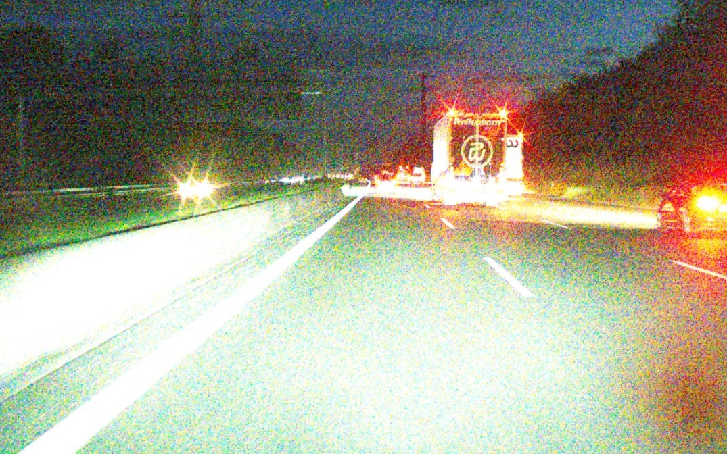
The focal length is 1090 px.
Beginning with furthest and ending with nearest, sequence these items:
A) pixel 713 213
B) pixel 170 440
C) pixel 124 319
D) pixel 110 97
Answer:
pixel 110 97 → pixel 713 213 → pixel 124 319 → pixel 170 440

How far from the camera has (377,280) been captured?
16.4m

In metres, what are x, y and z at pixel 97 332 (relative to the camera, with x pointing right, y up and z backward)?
(-2.59, -0.98, -10.87)

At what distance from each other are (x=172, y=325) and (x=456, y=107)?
1386 inches

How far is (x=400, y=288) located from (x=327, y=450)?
29.3ft

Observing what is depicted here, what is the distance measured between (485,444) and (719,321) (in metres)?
6.34

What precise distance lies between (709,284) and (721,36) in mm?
64425

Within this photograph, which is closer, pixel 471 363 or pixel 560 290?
pixel 471 363

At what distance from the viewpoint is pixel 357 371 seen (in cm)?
877

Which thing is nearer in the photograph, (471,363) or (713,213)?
(471,363)

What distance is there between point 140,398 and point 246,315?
14.3ft

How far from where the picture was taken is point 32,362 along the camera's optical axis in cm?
896

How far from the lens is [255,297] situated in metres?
14.0

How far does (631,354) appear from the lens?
961 cm

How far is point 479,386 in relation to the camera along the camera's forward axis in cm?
821

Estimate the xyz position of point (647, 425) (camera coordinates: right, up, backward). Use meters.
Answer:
(1.80, -1.20, -6.91)

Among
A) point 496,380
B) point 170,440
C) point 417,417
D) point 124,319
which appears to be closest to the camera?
point 170,440

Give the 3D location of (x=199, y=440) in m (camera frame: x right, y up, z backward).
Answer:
(-0.97, -1.20, -6.60)

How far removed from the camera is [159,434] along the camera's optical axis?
672 centimetres

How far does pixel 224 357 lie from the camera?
9.44m

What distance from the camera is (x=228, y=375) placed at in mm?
8478

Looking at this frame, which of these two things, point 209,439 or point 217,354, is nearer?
point 209,439

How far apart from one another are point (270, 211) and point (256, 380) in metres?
20.0
